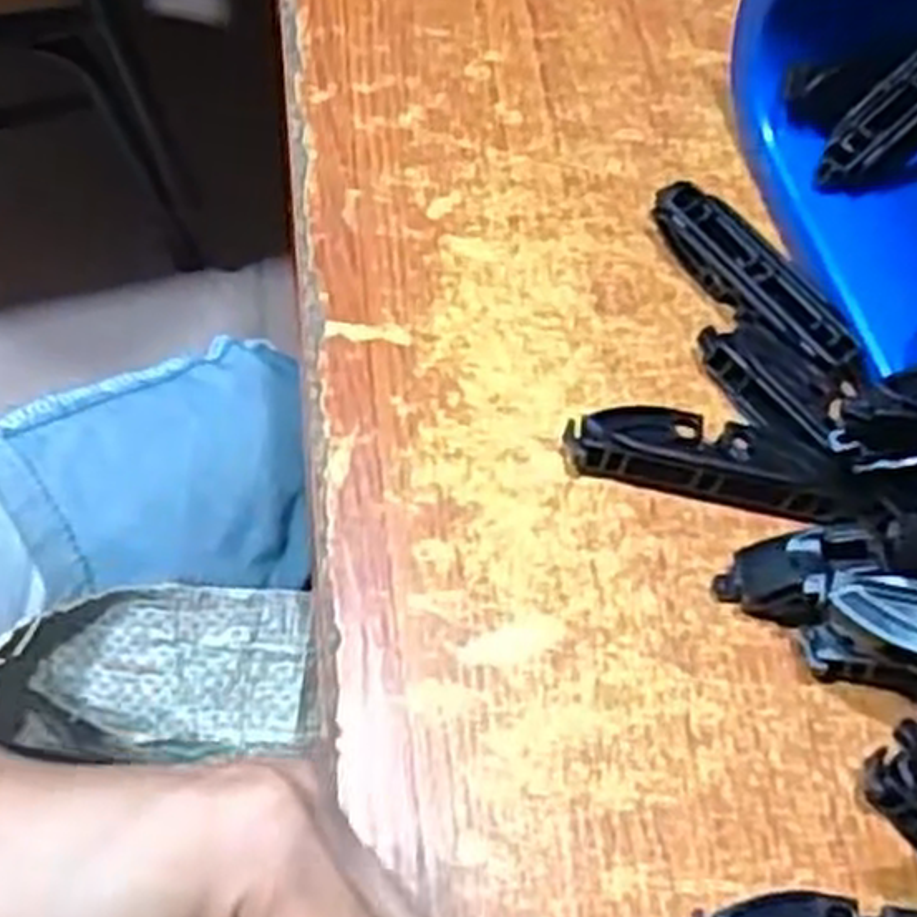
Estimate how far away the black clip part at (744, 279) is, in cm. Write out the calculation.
Endpoints: (658, 194), (853, 376)
True span ≈ 8.3 cm
Span in the image = sqrt((853 - 658)^2 + (376 - 194)^2) = 267 px
Focal length ≈ 1240 px
Depth = focal length * true span / span in the image = 1240 * 8.3 / 267 = 38.5 cm
